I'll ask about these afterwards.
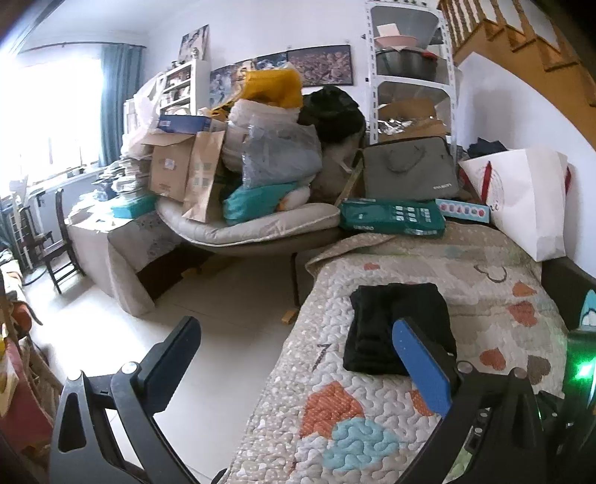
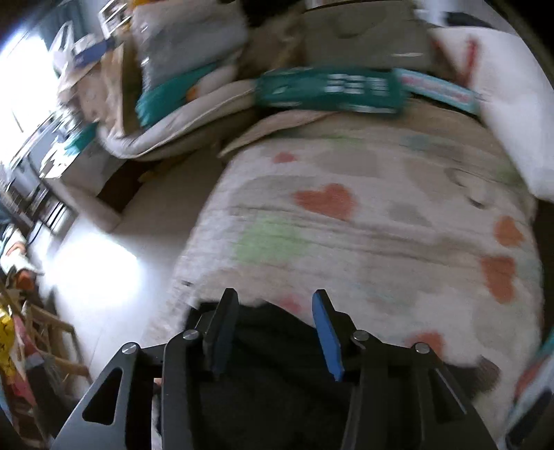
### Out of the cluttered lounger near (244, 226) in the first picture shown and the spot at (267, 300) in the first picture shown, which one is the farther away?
The spot at (267, 300) in the first picture shown

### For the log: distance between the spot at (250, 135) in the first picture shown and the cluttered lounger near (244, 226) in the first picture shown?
32.1 centimetres

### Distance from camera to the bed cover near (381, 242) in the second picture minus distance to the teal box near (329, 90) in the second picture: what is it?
-8.2 centimetres

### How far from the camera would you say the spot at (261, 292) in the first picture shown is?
108.9 centimetres

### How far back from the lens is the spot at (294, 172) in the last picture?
35.5 centimetres

